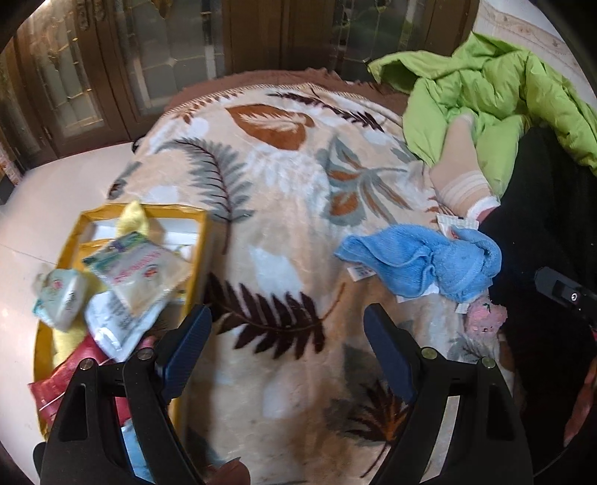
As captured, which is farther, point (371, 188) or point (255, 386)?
point (371, 188)

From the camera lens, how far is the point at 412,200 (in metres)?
0.280

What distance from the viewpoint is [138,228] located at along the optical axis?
19.1 centimetres

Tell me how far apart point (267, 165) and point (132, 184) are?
0.194 meters

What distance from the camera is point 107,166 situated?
90.2 centimetres

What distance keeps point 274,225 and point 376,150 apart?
8.37 inches

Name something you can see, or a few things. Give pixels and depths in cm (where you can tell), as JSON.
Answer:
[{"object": "shiny yellow box", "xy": [200, 254], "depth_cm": 17.2}, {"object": "blue towel", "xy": [422, 263], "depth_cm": 20.6}, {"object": "green jacket", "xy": [496, 86]}, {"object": "leaf-print blanket", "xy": [284, 209], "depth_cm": 24.4}]

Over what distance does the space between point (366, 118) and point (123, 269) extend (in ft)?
1.436

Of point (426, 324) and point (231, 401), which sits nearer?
point (231, 401)

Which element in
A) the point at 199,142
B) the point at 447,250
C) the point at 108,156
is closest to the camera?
the point at 447,250

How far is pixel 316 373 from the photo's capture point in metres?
0.159

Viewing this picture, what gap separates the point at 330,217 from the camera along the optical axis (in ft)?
0.800

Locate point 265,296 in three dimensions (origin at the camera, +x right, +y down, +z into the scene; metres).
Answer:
(-0.020, 0.047, 0.204)

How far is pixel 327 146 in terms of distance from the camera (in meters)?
0.287

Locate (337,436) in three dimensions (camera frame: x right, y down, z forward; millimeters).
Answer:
(43, 168, 145)

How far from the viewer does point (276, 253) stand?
22.2 cm

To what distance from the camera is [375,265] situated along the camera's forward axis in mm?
210

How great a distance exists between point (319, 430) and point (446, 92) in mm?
561
